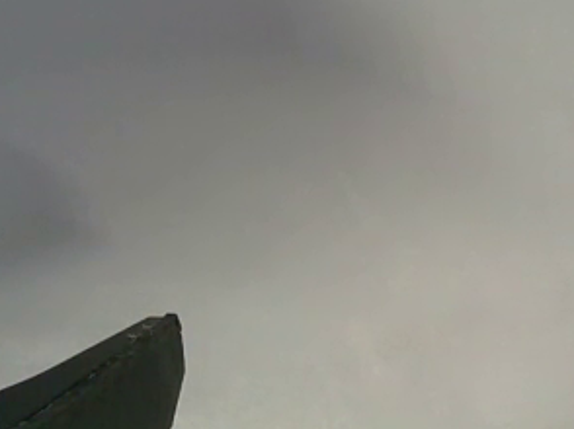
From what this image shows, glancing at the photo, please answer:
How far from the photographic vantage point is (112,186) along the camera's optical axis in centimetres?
17.5

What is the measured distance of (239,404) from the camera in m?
0.196

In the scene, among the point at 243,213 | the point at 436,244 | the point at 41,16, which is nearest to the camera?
the point at 41,16

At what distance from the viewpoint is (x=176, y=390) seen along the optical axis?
15.2cm

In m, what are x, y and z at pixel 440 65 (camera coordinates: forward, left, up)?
(0.206, -0.042, 0.041)

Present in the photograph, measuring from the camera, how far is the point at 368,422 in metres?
0.213

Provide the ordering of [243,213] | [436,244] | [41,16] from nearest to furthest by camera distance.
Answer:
[41,16], [243,213], [436,244]

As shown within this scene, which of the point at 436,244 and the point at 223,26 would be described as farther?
the point at 436,244

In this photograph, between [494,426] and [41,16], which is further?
[494,426]

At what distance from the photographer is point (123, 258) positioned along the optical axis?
179mm

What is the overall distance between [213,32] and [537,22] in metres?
0.098

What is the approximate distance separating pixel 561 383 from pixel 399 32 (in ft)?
0.422

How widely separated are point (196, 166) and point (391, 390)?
8.5 centimetres

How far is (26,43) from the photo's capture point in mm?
164

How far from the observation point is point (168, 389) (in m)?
0.148

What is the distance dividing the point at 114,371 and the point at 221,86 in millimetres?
81

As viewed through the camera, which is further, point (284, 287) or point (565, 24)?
point (565, 24)

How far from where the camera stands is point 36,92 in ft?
0.547

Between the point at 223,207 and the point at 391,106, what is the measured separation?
2.06 inches

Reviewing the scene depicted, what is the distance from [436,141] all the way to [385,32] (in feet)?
0.109

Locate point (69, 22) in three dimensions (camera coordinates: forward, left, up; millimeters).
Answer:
(167, 44, 40)

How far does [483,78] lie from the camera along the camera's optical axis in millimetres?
212

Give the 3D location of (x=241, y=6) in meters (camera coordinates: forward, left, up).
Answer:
(0.181, 0.010, 0.048)
